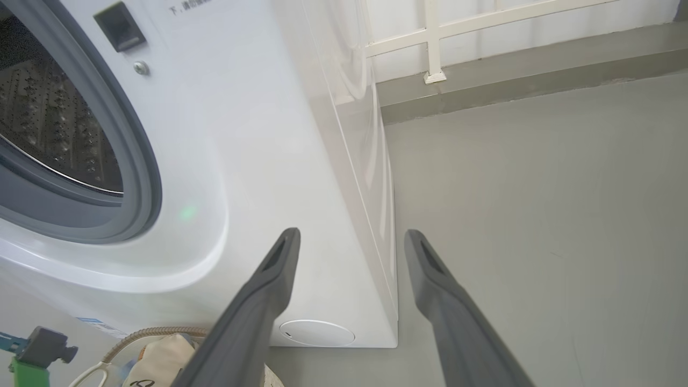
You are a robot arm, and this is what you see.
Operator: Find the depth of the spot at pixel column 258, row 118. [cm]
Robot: about 15.2 cm
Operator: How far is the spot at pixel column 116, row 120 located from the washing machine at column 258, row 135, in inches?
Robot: about 4.4 in
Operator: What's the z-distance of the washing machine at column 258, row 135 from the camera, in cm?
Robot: about 15.9 cm
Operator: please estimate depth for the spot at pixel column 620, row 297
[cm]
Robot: about 35.8 cm
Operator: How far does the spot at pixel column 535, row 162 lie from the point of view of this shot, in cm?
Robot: about 60.8 cm
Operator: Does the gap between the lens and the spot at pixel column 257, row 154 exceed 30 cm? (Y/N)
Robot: N
